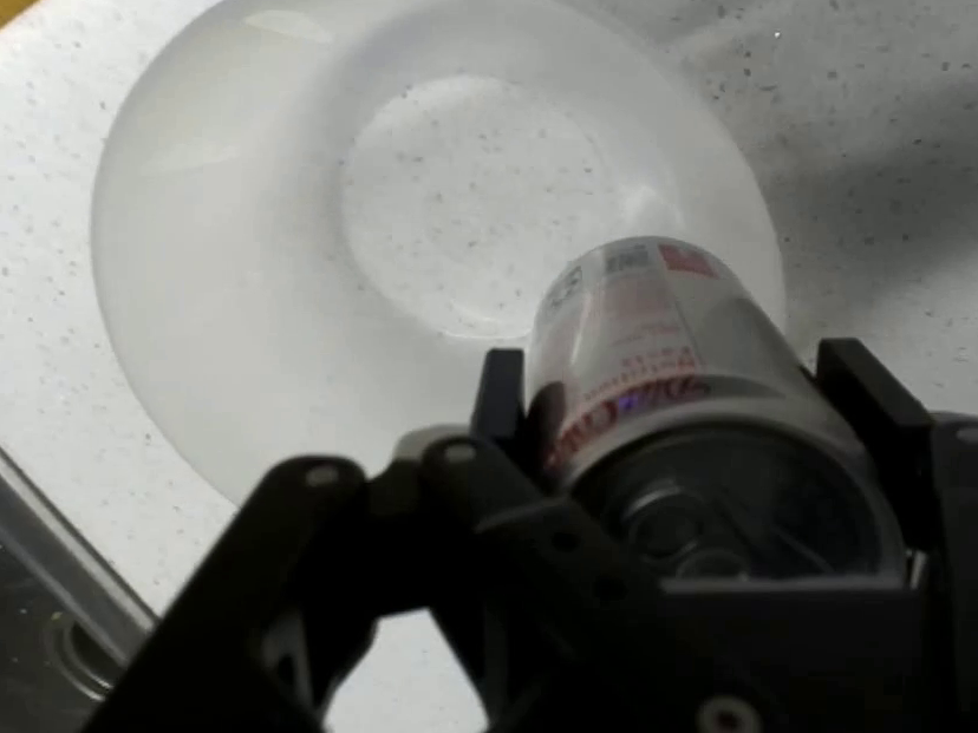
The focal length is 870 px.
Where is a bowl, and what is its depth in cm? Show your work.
Position in the image: (247, 237)
Edge pixels: (98, 302), (693, 90)
Size in the image = √((693 − 98)² + (302 − 90)²) = 632 px
Physical size ≈ 19.5 cm
Distance from the camera = focal length × physical size ÷ size in the image = 870 × 19.5 ÷ 632 = 26.8 cm
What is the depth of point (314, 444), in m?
0.294
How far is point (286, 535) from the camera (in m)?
0.105
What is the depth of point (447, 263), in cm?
32.8
